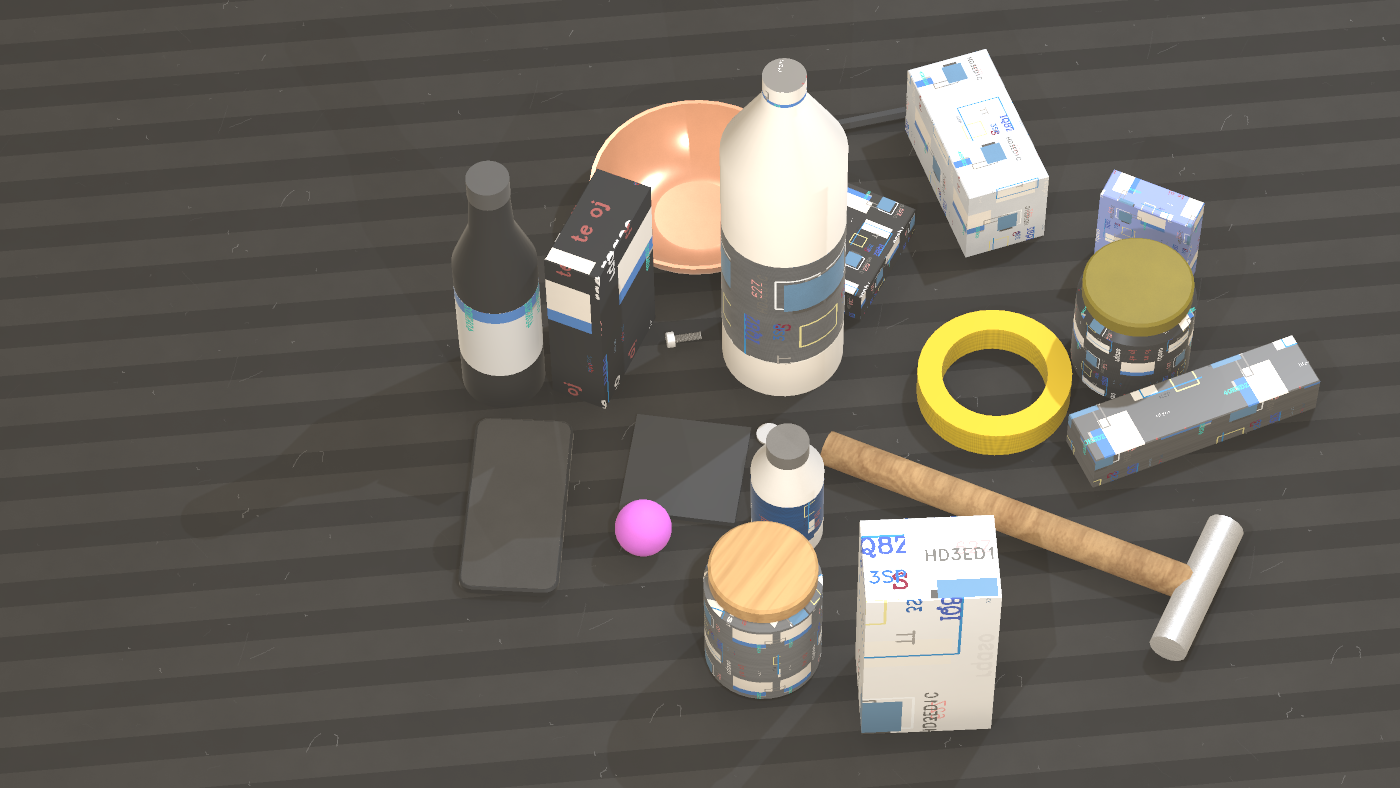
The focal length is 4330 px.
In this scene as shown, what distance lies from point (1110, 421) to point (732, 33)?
1.543 feet

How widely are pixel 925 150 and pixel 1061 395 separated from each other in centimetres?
23.9

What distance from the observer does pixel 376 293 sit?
3.175m

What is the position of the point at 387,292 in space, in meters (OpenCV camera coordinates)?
(-0.229, -0.074, 3.176)

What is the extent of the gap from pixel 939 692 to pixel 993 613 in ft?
0.337

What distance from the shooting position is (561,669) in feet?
9.807

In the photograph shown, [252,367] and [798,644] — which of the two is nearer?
[798,644]

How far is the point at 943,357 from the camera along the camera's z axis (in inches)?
122.32

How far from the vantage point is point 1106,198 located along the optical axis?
10.218 ft

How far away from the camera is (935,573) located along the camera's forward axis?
111.39 inches

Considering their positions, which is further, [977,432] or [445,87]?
[445,87]

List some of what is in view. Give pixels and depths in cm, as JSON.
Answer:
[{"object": "box", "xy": [927, 623], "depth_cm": 284.2}, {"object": "bottle", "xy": [783, 237], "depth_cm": 296.3}]

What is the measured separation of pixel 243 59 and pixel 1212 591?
2.827 feet

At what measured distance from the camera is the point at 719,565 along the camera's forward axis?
290.3cm

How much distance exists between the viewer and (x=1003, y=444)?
3.076 metres

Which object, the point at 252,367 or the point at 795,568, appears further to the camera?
the point at 252,367

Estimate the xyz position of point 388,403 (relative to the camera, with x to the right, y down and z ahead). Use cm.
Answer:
(-22.4, 0.7, 311.9)

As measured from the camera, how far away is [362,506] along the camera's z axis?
306.8cm
